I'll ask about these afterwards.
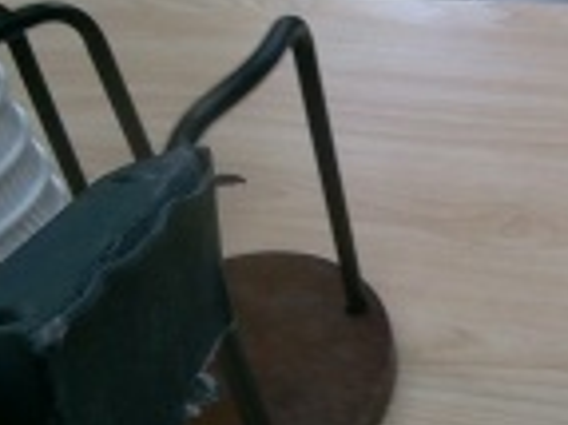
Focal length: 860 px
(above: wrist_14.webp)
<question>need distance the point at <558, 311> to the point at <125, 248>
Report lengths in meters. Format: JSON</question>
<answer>{"result_m": 0.238}</answer>
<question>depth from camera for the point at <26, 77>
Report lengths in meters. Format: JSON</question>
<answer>{"result_m": 0.318}</answer>
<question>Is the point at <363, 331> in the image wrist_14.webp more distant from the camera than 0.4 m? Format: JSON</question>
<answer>{"result": false}</answer>
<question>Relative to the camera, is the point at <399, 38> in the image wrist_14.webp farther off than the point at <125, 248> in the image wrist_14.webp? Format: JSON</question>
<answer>{"result": true}</answer>
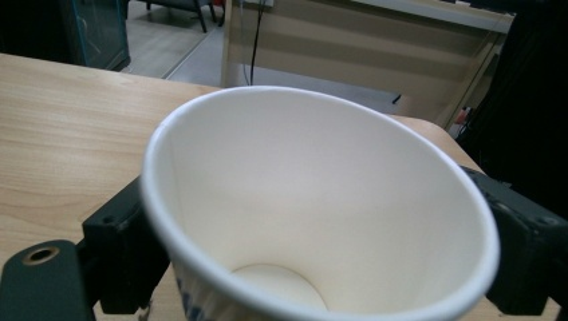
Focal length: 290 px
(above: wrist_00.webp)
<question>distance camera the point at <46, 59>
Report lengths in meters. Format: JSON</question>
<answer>{"result_m": 1.126}</answer>
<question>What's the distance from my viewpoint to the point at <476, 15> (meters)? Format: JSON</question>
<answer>{"result_m": 1.176}</answer>
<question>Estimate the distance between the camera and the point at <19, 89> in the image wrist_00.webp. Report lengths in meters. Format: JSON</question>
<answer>{"result_m": 0.239}</answer>
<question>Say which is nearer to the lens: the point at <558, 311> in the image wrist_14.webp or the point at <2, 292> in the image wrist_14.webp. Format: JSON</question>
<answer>{"result": "point at <2, 292> in the image wrist_14.webp"}</answer>
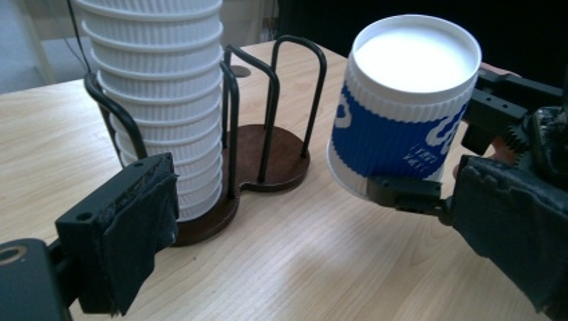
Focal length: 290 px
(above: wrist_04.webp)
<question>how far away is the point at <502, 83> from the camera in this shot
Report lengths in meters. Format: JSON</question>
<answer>{"result_m": 0.188}</answer>
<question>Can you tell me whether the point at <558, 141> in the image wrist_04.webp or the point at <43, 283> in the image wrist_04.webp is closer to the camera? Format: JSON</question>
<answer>{"result": "point at <43, 283> in the image wrist_04.webp"}</answer>
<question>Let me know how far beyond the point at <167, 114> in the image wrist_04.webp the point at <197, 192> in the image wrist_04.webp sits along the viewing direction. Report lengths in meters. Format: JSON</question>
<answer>{"result_m": 0.056}</answer>
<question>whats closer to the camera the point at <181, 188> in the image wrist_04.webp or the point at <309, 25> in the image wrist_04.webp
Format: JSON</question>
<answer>{"result": "point at <181, 188> in the image wrist_04.webp"}</answer>
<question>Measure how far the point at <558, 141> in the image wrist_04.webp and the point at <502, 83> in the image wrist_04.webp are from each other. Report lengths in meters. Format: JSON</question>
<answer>{"result_m": 0.055}</answer>
